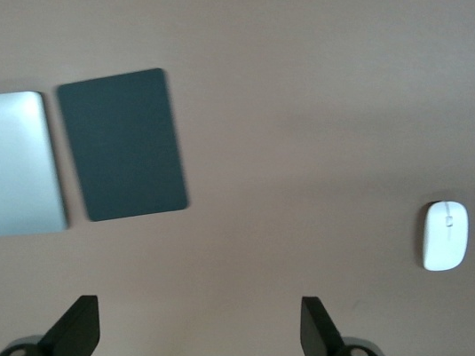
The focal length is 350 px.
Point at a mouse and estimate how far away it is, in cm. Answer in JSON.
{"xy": [445, 234], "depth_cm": 50.5}
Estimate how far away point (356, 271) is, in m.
0.548
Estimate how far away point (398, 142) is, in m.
0.498
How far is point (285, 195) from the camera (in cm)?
52.0
